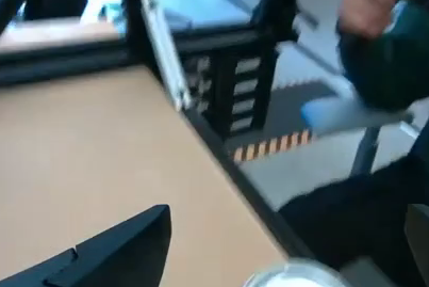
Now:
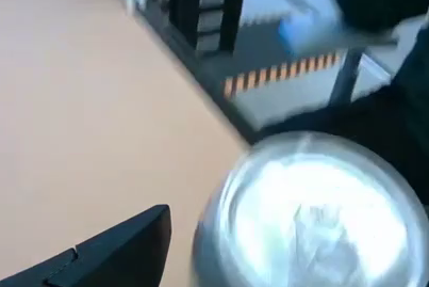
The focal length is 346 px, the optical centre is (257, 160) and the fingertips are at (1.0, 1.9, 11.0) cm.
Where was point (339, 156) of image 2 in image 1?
[312, 274]
